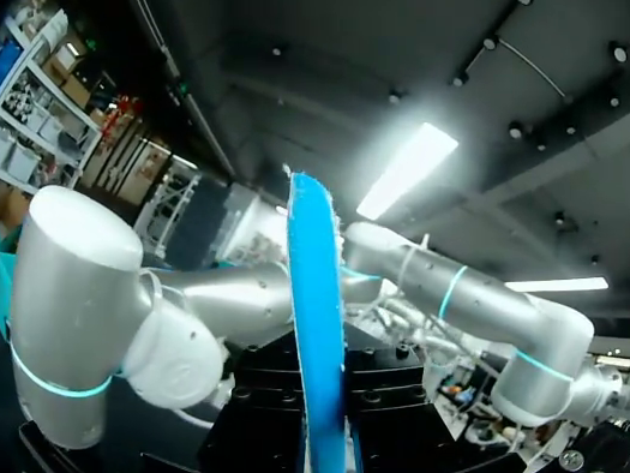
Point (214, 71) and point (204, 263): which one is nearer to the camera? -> point (204, 263)
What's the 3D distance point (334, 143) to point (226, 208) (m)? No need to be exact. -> 2.6
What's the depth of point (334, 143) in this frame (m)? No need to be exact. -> 3.8
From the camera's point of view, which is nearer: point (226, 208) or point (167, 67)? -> point (226, 208)
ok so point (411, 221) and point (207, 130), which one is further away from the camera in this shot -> point (411, 221)
